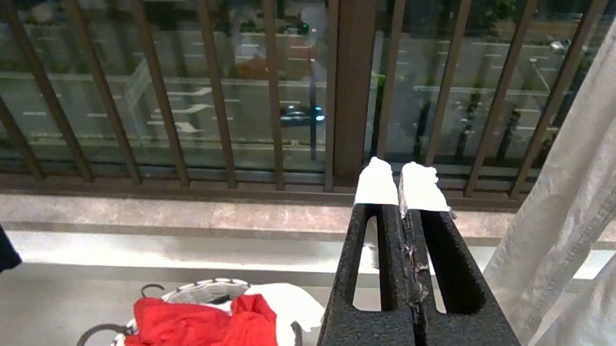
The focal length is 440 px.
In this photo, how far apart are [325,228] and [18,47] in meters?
0.774

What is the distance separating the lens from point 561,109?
0.993 metres

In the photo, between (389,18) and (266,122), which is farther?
(266,122)

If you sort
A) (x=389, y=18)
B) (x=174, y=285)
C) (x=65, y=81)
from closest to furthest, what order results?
(x=389, y=18) → (x=65, y=81) → (x=174, y=285)

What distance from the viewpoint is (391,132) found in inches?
42.44

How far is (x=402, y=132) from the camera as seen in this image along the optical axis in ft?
3.533

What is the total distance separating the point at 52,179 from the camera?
49.36 inches

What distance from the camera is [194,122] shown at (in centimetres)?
111.0

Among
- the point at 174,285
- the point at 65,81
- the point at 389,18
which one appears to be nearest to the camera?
the point at 389,18

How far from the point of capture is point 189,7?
90.8cm

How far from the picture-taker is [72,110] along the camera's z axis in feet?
3.632

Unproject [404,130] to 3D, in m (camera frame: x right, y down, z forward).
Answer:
(0.238, -0.104, 1.073)

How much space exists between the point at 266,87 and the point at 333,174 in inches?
11.42

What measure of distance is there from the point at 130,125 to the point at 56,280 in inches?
23.12

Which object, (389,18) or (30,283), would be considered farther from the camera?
(30,283)

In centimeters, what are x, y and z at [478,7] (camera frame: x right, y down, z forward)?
(33.3, -32.4, 84.9)

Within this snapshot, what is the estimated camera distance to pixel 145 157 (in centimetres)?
119.6

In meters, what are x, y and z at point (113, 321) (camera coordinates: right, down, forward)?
(-0.536, 0.414, 1.274)

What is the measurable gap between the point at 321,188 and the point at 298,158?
0.340 feet

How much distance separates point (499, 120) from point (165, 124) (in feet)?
2.594

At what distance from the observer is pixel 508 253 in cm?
74.5

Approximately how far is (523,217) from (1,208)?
127.7 centimetres

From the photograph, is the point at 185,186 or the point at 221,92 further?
the point at 185,186
